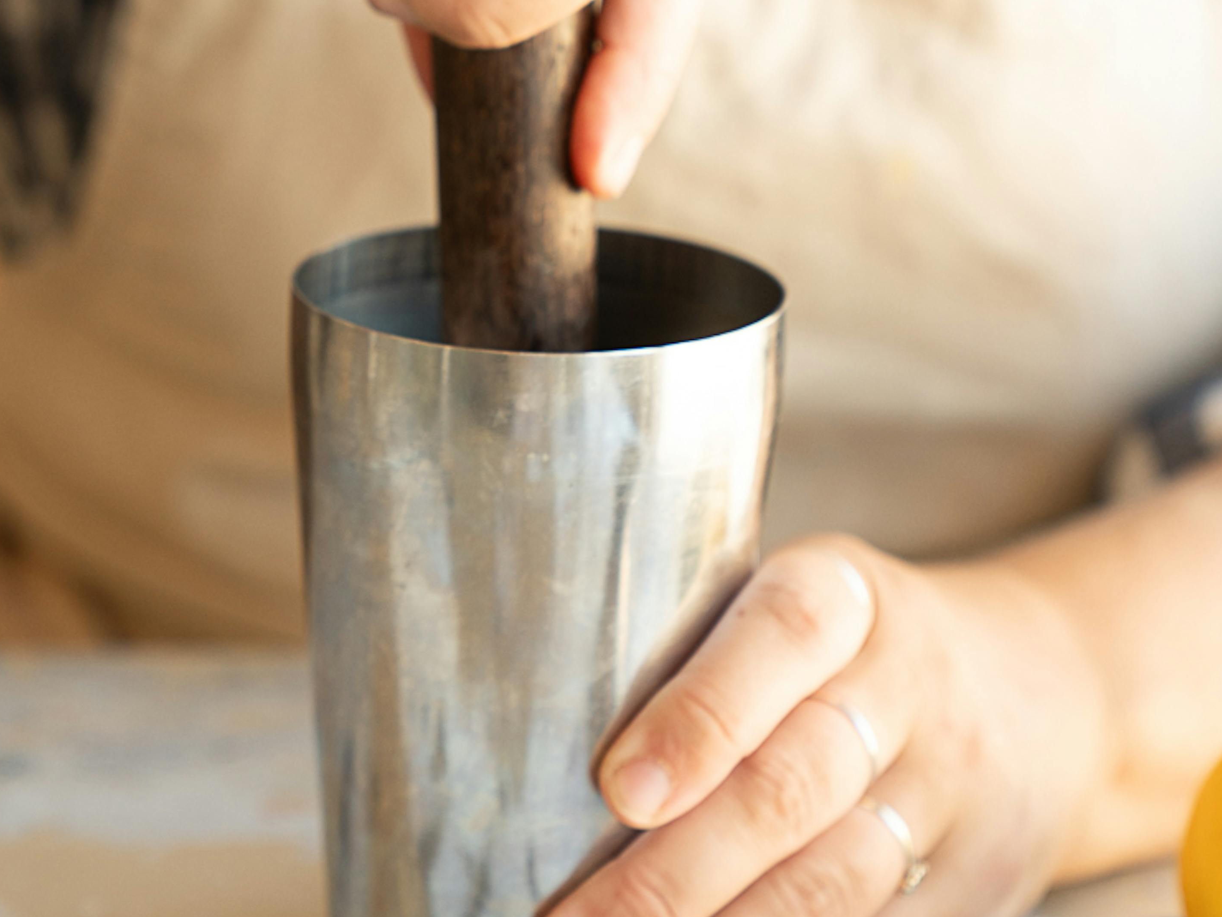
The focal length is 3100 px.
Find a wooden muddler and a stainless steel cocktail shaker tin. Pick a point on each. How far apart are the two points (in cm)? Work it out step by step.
Wooden muddler: at (515, 195), depth ≈ 57.3 cm
Stainless steel cocktail shaker tin: at (505, 615), depth ≈ 54.7 cm
Offset across the image ≈ 7.5 cm
Depth offset = 57.3 − 54.7 = 2.6 cm
Total distance = √(offset across the image² + depth offset²) = √(7.5² + 2.6²) = 7.9 cm
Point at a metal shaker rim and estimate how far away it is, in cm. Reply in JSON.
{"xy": [627, 274], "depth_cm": 62.2}
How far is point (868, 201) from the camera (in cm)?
80.1
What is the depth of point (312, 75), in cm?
80.6
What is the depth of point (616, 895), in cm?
56.1
